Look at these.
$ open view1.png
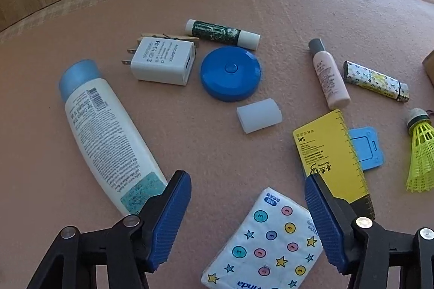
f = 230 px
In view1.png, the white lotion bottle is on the right.
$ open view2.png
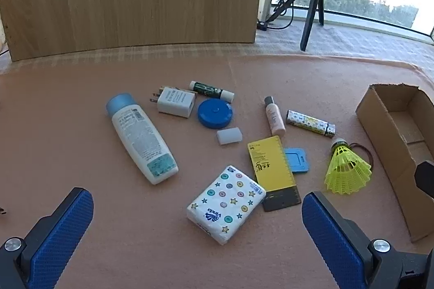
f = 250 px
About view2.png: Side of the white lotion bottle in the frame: left.
